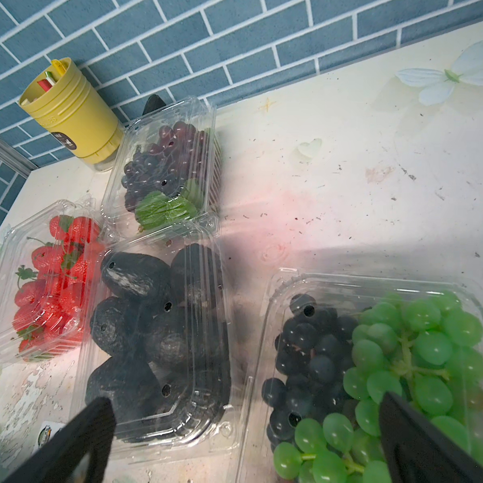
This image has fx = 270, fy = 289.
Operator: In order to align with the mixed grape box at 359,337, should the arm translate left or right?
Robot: right
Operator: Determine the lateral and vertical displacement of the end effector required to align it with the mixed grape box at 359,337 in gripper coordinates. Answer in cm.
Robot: right: 8.4, then down: 4.9
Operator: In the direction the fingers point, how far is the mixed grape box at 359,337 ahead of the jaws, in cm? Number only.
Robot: 8.4
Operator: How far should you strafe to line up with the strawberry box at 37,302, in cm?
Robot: left: 26.5
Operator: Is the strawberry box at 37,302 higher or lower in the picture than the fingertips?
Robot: higher
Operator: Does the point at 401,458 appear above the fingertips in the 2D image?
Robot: no
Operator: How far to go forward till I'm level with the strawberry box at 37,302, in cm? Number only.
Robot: 22.3
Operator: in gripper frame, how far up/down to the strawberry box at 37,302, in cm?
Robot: down: 12.8
